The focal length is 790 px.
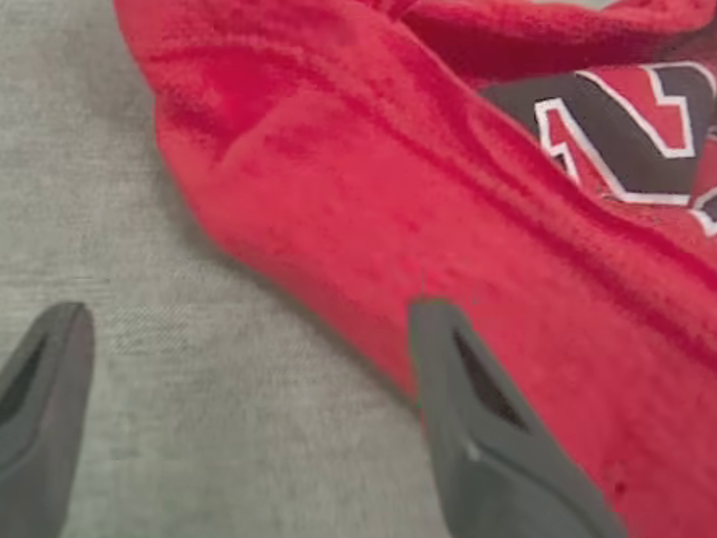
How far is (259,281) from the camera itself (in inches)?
7.13

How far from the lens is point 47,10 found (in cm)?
21.2

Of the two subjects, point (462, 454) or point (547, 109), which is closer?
point (462, 454)

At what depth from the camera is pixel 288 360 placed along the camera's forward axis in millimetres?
172

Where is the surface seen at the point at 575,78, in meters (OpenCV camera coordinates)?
(0.054, -0.048, 0.206)

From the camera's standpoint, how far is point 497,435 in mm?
87

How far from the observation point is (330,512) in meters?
0.156

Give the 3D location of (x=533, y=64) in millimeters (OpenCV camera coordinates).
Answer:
(47, -56, 221)

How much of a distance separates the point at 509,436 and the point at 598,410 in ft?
0.234

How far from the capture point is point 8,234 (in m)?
0.164

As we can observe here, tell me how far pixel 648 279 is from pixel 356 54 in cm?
7.3

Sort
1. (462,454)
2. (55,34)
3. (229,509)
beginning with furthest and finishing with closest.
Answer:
(55,34), (229,509), (462,454)

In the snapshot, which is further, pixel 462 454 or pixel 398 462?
pixel 398 462

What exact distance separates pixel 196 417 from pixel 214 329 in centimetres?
2.1

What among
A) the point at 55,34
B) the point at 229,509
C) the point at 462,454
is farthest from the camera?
the point at 55,34

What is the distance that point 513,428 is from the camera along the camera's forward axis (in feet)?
0.288

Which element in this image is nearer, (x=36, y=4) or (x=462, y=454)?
(x=462, y=454)

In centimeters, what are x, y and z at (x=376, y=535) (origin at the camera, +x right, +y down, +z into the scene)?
(0.3, 5.2, 15.7)

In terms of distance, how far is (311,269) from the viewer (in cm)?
16.8

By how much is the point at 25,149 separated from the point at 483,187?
4.15 inches

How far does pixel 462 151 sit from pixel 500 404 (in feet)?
0.267

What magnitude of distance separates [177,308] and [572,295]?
0.264ft

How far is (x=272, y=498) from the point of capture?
0.154 metres
